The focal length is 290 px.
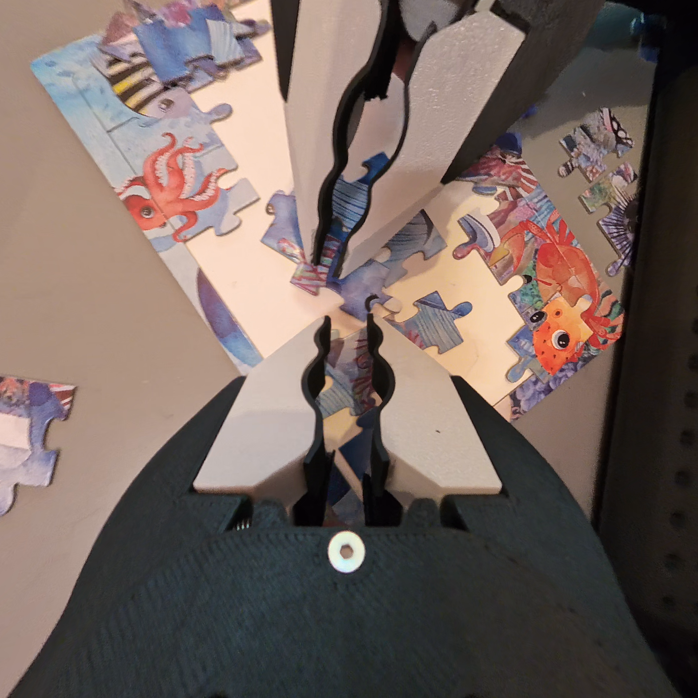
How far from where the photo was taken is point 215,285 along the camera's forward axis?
156 mm

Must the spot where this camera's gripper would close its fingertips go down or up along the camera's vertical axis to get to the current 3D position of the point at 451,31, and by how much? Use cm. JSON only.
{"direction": "up", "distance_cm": 7.4}

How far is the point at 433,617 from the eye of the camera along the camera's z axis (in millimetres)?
42

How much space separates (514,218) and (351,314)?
0.121 m

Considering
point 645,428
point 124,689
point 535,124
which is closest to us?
point 124,689

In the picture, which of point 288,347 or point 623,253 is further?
point 623,253

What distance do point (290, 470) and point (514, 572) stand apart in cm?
4.5

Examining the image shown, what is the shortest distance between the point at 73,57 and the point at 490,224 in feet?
0.804

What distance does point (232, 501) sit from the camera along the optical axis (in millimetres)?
60

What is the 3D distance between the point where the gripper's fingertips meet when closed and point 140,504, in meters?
0.112

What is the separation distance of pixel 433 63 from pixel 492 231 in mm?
112

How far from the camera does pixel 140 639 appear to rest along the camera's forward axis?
0.040 meters

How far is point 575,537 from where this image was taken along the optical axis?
5.4 cm

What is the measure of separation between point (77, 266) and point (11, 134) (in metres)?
0.074

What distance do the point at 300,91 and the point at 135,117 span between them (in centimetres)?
11.7

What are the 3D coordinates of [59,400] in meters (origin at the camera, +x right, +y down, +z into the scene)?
(-0.140, 0.025, 0.141)

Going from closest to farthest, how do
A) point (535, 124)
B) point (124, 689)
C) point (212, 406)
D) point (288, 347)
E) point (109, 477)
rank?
point (124, 689) → point (212, 406) → point (288, 347) → point (109, 477) → point (535, 124)

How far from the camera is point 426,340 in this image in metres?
0.169

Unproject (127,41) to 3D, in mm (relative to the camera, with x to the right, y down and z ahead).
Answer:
(-119, -165, 157)

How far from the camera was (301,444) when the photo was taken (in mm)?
72

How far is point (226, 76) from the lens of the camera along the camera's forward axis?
6.44 inches

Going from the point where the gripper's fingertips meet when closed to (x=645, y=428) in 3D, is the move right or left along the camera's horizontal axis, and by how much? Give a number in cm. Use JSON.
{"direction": "right", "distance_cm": 16.6}

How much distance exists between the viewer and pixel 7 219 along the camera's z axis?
144 mm

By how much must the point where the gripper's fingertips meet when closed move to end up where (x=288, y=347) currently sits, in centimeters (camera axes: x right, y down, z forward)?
(-2.2, 1.5, -4.4)

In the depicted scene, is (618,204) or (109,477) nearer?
(109,477)

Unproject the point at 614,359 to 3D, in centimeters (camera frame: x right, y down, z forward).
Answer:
(16.7, 0.7, 18.5)

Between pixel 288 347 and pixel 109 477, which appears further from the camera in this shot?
pixel 109 477
